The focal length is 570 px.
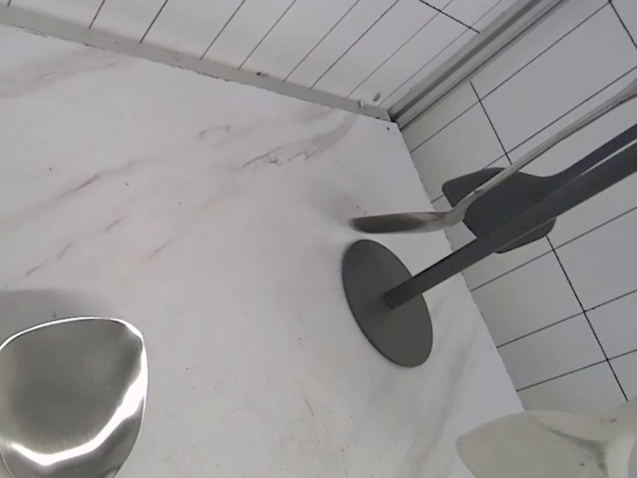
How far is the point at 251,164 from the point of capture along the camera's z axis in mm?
578

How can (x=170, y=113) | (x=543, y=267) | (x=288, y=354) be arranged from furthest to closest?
(x=543, y=267) > (x=170, y=113) > (x=288, y=354)

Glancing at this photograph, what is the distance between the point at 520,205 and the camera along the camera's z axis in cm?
57.0

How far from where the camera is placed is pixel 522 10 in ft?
2.72

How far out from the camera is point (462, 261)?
591 millimetres

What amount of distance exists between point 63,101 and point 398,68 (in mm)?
529

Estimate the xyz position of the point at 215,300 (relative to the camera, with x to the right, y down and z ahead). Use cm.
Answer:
(-8.3, 4.7, 45.4)

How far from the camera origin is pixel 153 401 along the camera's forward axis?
14.33 inches

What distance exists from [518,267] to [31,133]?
0.65m

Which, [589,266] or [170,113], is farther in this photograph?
[589,266]

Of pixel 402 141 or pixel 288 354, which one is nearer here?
pixel 288 354

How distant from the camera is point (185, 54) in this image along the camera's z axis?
60.7cm

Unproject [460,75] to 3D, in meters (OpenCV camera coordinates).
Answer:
(0.183, -0.205, 0.887)

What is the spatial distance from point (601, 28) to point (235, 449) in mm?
656

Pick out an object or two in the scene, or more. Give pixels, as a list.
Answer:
- dark turner (479, 188)
- steel ladle (404, 223)

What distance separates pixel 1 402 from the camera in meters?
0.26

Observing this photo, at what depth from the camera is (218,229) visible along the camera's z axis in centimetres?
49.5

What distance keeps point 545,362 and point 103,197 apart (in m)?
0.63
